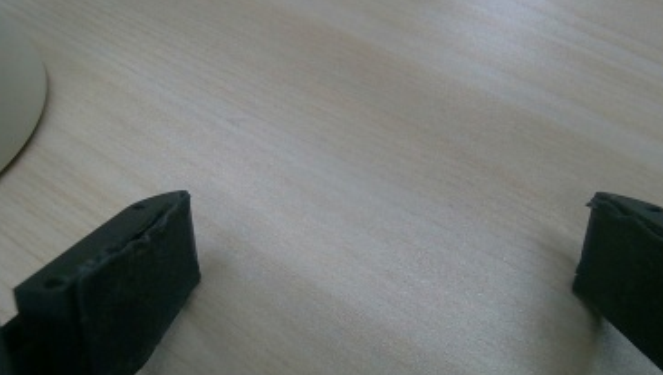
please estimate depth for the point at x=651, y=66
around 12.6 centimeters
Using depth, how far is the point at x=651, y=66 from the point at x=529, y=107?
around 4.8 centimeters
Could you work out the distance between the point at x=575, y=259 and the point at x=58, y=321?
around 10.9 centimeters
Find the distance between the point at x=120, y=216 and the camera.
around 7.3 centimeters
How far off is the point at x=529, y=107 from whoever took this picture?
around 12.0 centimeters
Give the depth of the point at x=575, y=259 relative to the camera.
around 10.0 centimeters
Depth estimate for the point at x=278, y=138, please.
around 11.8 centimeters
